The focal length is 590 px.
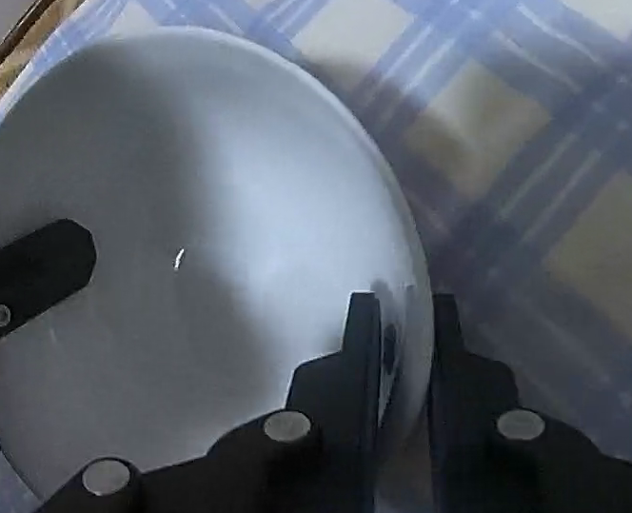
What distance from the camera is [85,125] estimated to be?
5.45 inches

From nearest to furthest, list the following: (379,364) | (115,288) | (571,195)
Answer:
(379,364)
(571,195)
(115,288)

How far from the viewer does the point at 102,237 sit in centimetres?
15.4

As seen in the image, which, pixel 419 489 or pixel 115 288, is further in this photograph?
pixel 115 288

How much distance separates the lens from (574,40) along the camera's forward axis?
0.131 m

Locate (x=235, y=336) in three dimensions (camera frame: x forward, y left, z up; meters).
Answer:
(0.154, 0.021, -0.021)

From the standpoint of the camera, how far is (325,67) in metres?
0.162

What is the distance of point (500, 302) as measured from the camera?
0.127m

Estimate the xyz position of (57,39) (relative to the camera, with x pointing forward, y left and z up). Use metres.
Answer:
(0.242, 0.124, 0.095)

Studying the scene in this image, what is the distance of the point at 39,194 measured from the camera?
14.3cm

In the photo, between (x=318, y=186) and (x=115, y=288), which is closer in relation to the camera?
(x=318, y=186)

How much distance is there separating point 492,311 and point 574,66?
0.064 meters

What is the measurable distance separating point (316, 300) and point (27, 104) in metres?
0.088

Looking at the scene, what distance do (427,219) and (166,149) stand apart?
0.067 meters

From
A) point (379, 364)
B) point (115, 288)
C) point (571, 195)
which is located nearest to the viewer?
point (379, 364)

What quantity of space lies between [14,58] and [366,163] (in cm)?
24.9

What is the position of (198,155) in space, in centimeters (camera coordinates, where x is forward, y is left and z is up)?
(14.4, 3.0, 2.4)

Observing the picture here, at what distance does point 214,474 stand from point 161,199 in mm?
95

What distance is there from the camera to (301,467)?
7.7 cm

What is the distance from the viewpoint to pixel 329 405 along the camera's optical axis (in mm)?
88

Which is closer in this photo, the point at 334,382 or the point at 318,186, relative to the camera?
the point at 334,382

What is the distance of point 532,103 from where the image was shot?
0.435 feet

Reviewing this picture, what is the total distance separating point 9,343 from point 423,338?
10.4 centimetres
